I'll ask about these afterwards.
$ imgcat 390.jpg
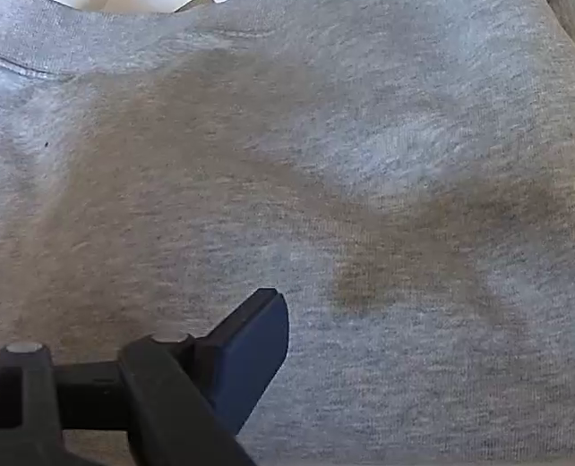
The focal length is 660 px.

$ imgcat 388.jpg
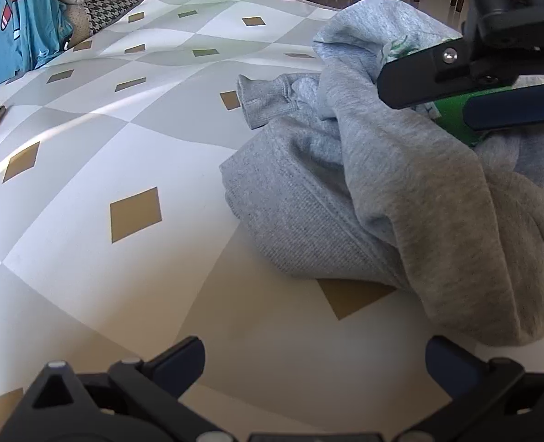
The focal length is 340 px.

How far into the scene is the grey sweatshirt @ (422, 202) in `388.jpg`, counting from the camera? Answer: 0.132 m.
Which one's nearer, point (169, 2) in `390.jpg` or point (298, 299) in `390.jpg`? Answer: Point (298, 299) in `390.jpg`.
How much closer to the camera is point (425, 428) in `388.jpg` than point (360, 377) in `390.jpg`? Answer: 0.131 m.
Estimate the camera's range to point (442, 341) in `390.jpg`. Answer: 0.183 m.
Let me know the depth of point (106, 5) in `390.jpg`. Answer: 0.433 m.
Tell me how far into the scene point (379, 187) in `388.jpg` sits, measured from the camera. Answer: 0.143 m.
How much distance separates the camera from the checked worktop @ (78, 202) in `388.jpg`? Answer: 0.263 m.
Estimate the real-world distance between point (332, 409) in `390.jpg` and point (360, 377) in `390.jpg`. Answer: 0.012 m.
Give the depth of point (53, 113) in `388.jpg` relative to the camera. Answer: 0.357 m.
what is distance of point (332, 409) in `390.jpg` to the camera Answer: 0.187 m.
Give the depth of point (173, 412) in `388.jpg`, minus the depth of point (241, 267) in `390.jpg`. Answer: -0.137 m.
